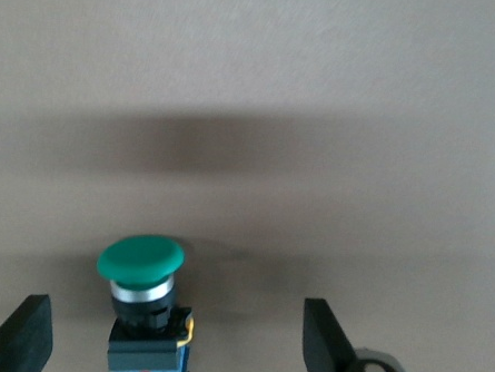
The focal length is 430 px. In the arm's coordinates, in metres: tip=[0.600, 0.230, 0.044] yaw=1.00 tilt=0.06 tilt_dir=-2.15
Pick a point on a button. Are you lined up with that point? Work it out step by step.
Button: at (142, 311)
Spot straight below the gripper: (193, 259)
Gap right in the picture ≈ -0.020 m
Gap up in the picture ≈ -0.013 m
Picture right, in the arm's axes = (cos(yaw), sin(yaw)) = (cos(1.00), sin(1.00)) = (0.540, 0.841)
Picture up, in the arm's axes = (-sin(yaw), cos(yaw)) = (-0.841, 0.540)
Move = gap right × picture right + gap up × picture up = -0.020 × (0.540, 0.841) + (-0.013) × (-0.841, 0.540) = (0.000, -0.024) m
Target = tip + move = (0.600, 0.230) + (0.000, -0.024) = (0.600, 0.206) m
Length of the move = √(0.000² + (-0.024)²) = 0.024 m
Lined up (within 0.02 m)? 0.024 ≥ 0.02, so no
